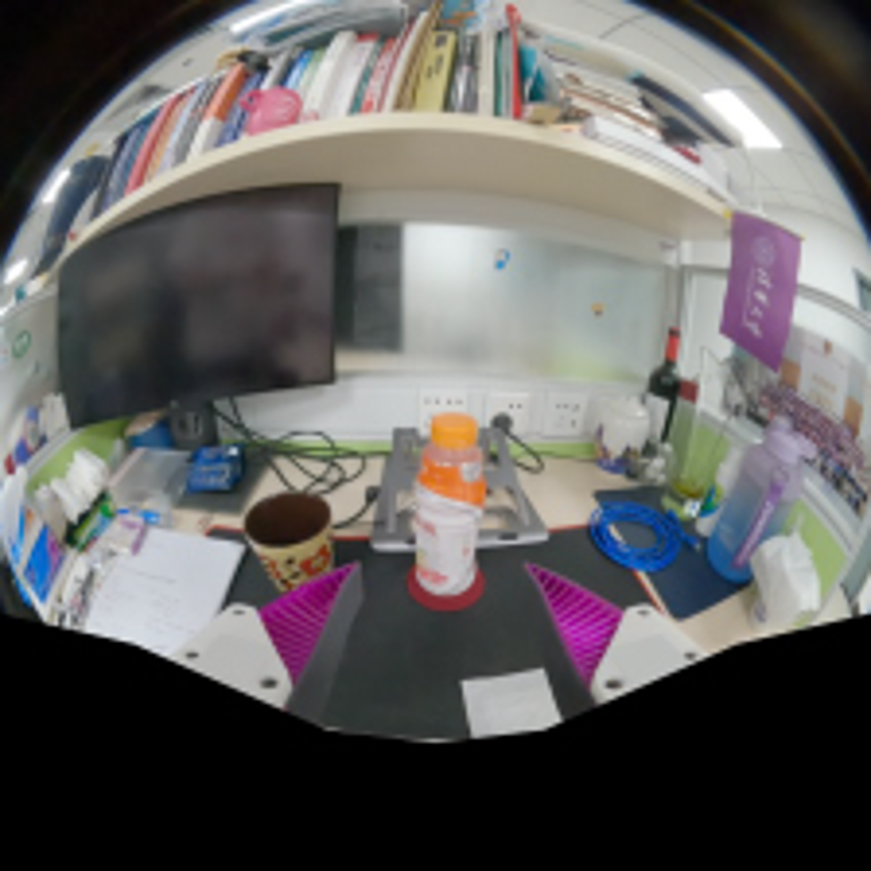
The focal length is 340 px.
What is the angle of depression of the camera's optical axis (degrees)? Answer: roughly 25 deg
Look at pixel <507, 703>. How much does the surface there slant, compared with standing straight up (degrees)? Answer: roughly 90 deg
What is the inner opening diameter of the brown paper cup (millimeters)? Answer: roughly 85 millimeters
